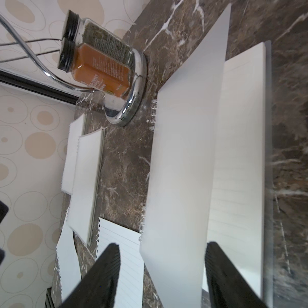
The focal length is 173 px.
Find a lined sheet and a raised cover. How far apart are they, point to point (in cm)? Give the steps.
Lined sheet: pixel (236, 159), depth ≈ 15.7 cm
Raised cover: pixel (183, 172), depth ≈ 20.1 cm
Difference across the image ≈ 4.6 cm
Depth difference = 20.1 - 15.7 = 4.4 cm
Total distance = √(difference across the image² + depth difference²) = √(4.6² + 4.4²) = 6.4 cm
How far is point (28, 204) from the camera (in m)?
0.66
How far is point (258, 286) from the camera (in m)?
0.13
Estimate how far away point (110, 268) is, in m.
0.08
